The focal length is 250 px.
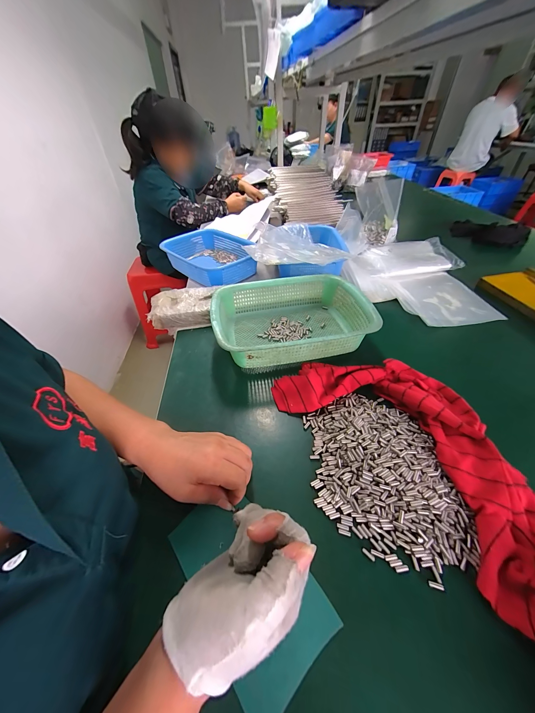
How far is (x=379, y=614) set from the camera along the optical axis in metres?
0.234

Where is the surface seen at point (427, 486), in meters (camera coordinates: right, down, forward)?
(0.189, 0.153, 0.292)

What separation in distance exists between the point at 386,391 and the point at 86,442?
0.401m

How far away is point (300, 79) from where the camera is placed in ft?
3.005

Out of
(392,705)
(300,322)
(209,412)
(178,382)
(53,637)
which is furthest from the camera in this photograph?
(300,322)

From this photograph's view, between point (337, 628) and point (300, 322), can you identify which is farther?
point (300, 322)

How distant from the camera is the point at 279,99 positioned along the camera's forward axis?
4.287 feet

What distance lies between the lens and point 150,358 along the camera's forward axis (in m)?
1.686

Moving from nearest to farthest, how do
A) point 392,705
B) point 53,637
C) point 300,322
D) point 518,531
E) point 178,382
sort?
1. point 53,637
2. point 392,705
3. point 518,531
4. point 178,382
5. point 300,322

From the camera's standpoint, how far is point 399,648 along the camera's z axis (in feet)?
0.714

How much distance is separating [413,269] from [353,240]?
0.782 ft

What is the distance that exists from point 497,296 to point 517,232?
0.401 metres

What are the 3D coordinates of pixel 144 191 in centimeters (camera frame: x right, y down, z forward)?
(-51.1, -68.3, 102.5)

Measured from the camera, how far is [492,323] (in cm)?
54.1

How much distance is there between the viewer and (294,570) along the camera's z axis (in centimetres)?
15.9

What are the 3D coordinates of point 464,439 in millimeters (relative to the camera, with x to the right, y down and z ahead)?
(253, 107, 317)

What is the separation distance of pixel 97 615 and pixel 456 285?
0.876 metres

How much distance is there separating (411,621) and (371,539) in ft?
0.214

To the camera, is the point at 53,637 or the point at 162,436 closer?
the point at 53,637

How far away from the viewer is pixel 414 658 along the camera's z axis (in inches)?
8.42

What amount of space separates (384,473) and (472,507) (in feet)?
0.297

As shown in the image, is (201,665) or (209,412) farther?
(209,412)

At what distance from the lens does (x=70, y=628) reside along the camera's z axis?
153mm
